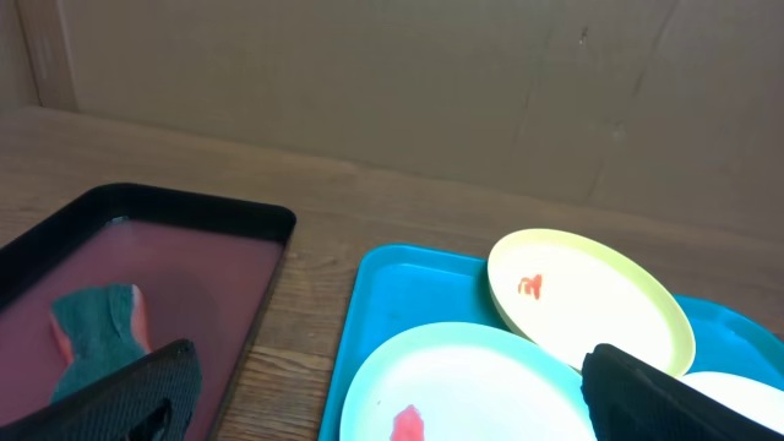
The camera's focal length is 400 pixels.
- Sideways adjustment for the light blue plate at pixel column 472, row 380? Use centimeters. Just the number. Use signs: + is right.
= 5.8
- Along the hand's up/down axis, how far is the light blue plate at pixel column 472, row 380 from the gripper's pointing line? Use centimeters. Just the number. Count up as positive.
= -16.2
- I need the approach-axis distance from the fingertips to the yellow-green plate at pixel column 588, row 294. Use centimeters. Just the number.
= 25.7
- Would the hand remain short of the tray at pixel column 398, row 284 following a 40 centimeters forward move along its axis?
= No
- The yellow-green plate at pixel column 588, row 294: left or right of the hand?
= right
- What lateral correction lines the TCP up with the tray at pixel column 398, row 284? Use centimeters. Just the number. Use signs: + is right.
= 0.5
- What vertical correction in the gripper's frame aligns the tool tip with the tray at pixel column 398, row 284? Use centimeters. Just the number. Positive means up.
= -14.6
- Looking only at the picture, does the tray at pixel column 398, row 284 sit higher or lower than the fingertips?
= Higher
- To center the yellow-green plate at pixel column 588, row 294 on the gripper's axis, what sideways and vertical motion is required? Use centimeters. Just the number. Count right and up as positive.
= [19.7, -17.0]
